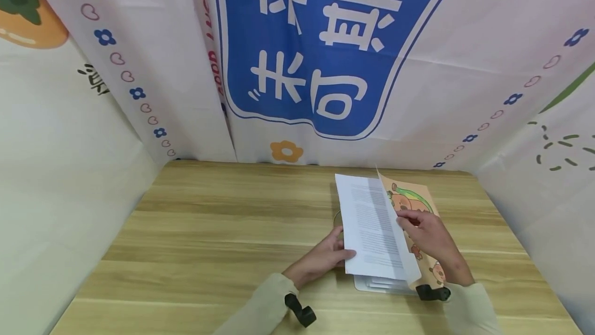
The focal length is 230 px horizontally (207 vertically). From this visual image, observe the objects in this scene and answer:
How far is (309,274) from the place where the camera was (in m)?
0.415

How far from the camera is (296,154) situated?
70.1cm

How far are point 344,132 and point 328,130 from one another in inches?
1.68

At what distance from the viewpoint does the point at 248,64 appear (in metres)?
0.505

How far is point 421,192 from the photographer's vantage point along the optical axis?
2.142 ft

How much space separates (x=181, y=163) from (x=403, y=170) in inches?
28.45

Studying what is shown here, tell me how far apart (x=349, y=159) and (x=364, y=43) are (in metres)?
0.361

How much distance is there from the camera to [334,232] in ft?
1.589

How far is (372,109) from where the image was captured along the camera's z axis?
52.8cm

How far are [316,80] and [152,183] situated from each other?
568mm

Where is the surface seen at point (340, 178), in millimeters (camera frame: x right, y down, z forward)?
(120, 34, 620)

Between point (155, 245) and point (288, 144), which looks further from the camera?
point (288, 144)

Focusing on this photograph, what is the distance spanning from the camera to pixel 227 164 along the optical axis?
2.423 feet

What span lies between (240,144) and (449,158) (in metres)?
0.638

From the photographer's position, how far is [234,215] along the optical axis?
0.594 meters

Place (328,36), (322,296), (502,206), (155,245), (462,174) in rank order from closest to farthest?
(328,36)
(322,296)
(155,245)
(502,206)
(462,174)

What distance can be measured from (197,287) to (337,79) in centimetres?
55.3

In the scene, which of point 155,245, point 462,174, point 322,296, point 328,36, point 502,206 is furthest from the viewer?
point 462,174

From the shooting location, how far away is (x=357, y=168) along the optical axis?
0.740m

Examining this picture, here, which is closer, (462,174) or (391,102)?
(391,102)

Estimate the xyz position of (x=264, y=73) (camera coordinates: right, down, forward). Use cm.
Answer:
(-7.4, -23.6, 51.1)

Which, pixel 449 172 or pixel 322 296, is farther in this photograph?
pixel 449 172

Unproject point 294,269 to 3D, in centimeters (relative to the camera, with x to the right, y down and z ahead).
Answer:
(-0.5, 20.7, 41.0)
